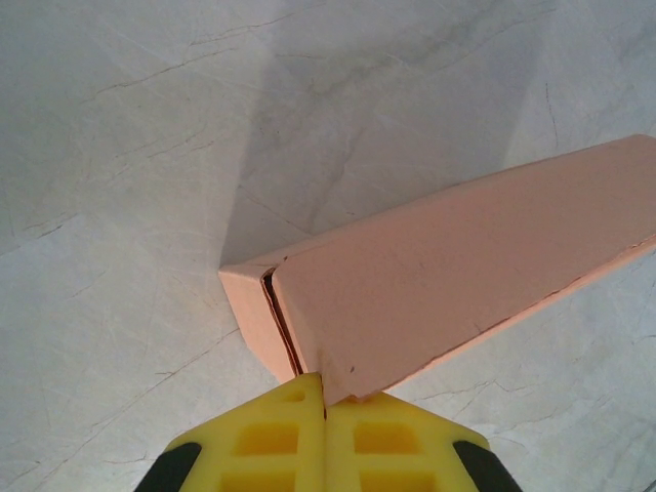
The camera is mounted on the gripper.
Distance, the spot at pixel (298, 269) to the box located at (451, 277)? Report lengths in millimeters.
about 38 mm
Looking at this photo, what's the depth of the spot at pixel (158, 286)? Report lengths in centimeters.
about 18.0 cm
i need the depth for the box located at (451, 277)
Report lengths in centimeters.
about 10.0 cm
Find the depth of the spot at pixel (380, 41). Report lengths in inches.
about 8.6 in
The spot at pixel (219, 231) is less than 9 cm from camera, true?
no
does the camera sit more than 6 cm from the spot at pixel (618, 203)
yes
